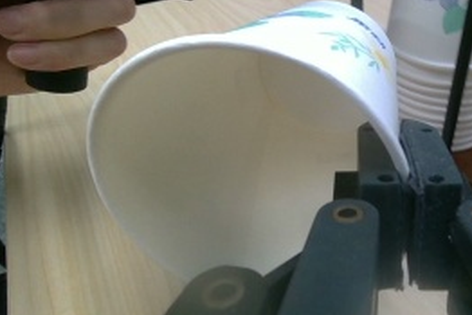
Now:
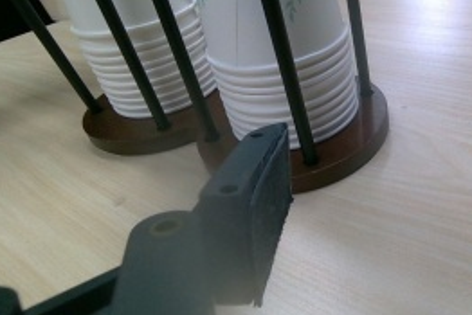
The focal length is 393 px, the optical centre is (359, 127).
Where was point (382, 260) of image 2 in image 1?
out of view
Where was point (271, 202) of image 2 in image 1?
on the gripper
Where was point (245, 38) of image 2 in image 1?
out of view
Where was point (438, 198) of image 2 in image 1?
out of view
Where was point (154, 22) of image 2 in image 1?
out of view
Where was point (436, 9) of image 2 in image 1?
out of view
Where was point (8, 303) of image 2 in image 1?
on the gripper
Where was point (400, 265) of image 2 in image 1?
out of view
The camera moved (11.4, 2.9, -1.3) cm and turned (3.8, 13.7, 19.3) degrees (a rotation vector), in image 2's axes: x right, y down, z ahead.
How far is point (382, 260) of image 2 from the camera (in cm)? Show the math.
Same point in image 1: out of view, so can't triangulate
Estimated depth ~ 15.2 cm
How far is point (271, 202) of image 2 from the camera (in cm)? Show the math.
Same point in image 1: it moves with the camera, so can't triangulate
Estimated depth ~ 8.4 cm
